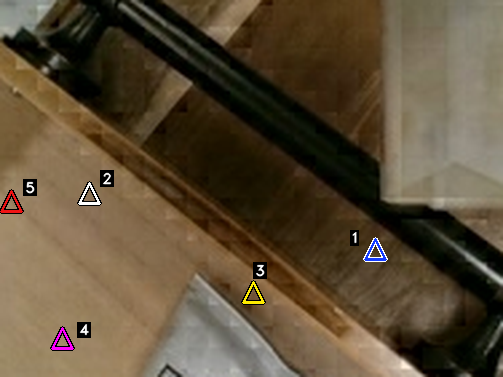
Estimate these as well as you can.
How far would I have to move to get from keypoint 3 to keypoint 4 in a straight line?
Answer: I'd say 10.1 centimetres.
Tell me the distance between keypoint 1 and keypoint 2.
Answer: approx 14.9 centimetres
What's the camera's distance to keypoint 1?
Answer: Somewhere near 41.1 centimetres.
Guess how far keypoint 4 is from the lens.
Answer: 42.0 centimetres from the camera.
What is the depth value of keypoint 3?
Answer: Approximately 39.6 centimetres.
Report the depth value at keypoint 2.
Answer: 42.9 centimetres from the camera.
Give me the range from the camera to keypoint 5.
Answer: Maybe 43.6 centimetres.
